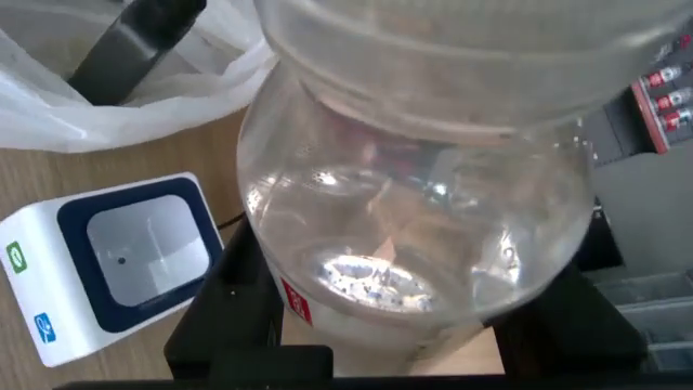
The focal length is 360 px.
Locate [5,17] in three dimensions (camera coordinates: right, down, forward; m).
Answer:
(-0.258, -0.131, 0.264)

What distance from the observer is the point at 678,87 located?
1497 mm

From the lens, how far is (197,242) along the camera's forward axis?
0.793 feet

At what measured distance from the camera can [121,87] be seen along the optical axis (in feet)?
0.801

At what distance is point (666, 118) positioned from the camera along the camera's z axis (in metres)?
1.523

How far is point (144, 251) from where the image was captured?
214 mm

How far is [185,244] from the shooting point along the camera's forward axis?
0.235 m

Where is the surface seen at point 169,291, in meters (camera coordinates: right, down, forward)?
(-0.110, 0.064, 0.217)

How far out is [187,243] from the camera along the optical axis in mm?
236

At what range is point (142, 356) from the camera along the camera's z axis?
0.248 m

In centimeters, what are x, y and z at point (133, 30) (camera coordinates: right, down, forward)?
(-13.1, -9.9, 21.4)

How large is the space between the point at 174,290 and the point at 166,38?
161 mm

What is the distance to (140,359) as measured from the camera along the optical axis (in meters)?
0.246
